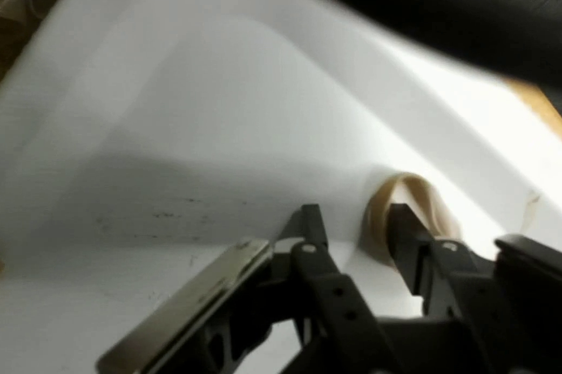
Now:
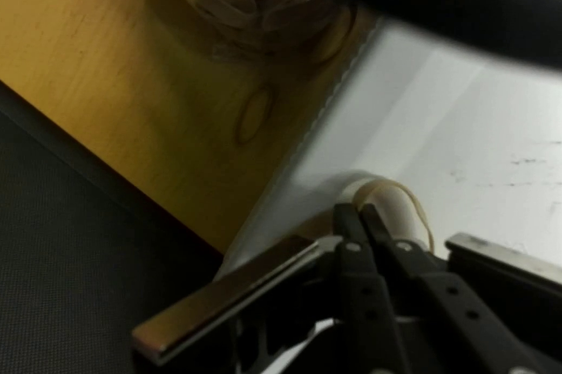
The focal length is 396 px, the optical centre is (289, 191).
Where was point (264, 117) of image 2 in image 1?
hidden
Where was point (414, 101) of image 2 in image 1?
[52, 144]
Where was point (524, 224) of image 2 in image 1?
[168, 275]
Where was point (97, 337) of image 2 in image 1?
out of view
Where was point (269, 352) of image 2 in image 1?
on the gripper
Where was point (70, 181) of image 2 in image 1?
out of view
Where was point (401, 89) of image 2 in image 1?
[36, 130]
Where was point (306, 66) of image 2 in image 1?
hidden
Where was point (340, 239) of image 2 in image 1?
on the gripper
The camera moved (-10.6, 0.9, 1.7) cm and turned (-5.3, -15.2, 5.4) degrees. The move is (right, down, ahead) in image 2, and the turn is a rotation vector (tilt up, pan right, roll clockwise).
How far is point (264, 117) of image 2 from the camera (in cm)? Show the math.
Match in image 1: hidden, so can't triangulate
Estimated depth ≈ 34.1 cm
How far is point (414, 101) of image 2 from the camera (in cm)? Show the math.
Match in image 1: (52, 144)
Lens distortion: small
With the camera's turn undone = (52, 144) rotated by (5.3, 15.2, -5.4) degrees = (171, 129)
Shift in x = 171 − 414 = -243 px
Pixels from centre = 171 − 289 = -118 px
Depth = (focal length × move right − pixels from centre × move ahead) / shift = (396 × (-10.6) − (-118) × 1.7) / (-243) = (-4197.6 − (-200.6)) / (-243) = -3997 / (-243) = 16.4 cm
